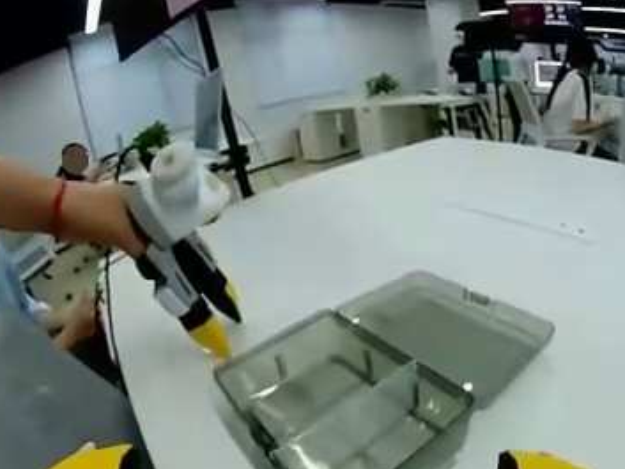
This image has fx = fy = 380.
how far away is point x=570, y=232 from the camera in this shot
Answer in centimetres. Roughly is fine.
~46 cm
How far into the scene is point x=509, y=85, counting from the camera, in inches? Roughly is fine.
~74 in
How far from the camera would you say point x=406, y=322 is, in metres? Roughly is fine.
~0.31 m
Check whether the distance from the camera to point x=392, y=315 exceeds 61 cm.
no
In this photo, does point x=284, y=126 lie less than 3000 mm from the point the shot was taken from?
no
